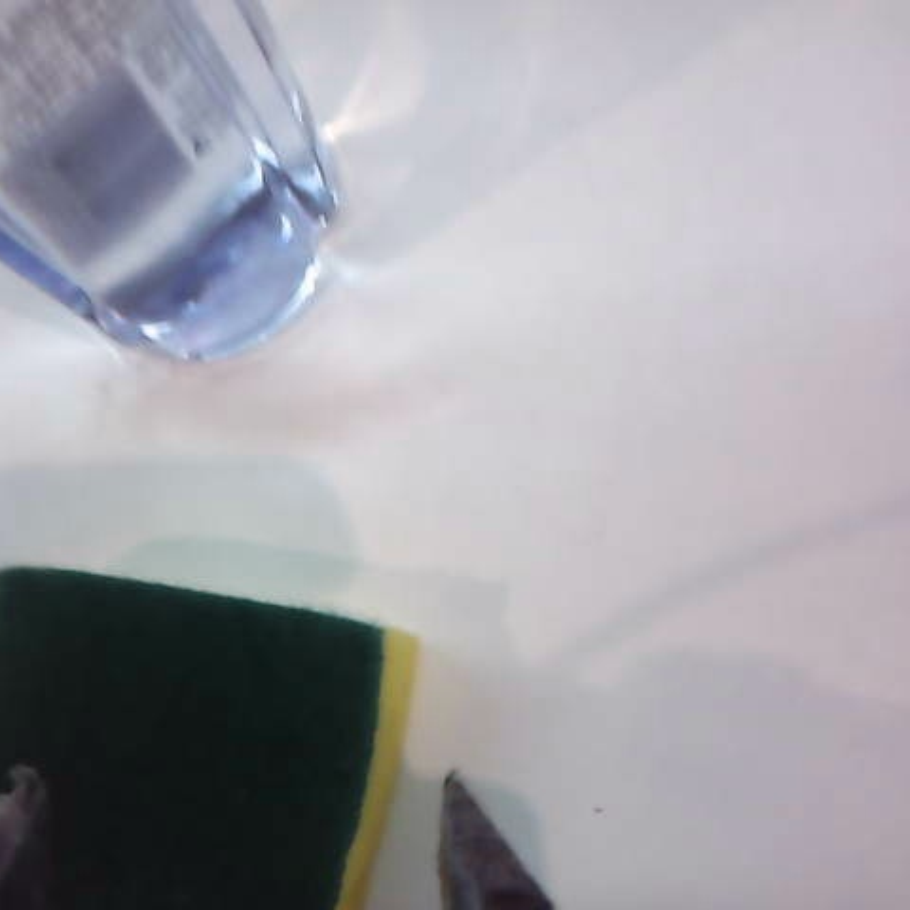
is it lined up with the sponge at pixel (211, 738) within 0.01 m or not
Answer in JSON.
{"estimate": false}

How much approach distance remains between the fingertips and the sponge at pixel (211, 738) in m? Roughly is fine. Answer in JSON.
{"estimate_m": 0.03}

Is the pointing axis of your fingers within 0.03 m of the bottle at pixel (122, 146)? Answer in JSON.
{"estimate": false}

